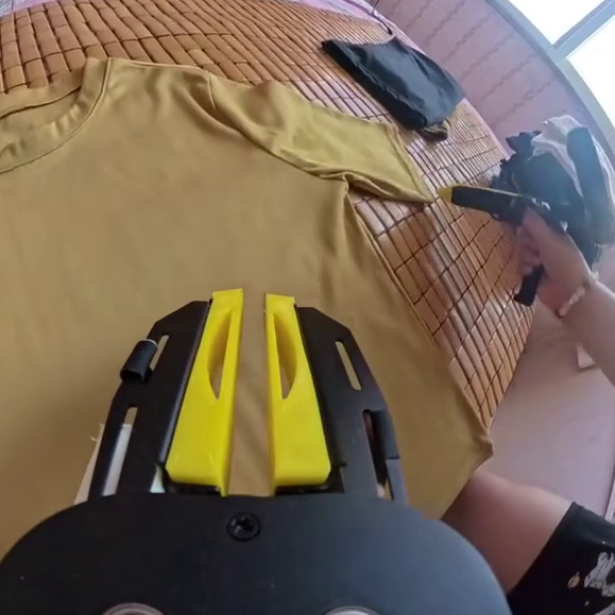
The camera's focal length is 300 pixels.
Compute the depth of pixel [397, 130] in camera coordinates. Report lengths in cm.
Depth: 47.3 centimeters.
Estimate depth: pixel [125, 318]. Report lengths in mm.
The depth is 193 millimeters.
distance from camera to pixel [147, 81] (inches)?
9.9 inches.
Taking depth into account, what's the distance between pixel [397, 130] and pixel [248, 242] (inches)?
About 15.7 inches, straight-line.
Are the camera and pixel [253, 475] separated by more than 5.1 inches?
Yes
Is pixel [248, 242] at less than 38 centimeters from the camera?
Yes
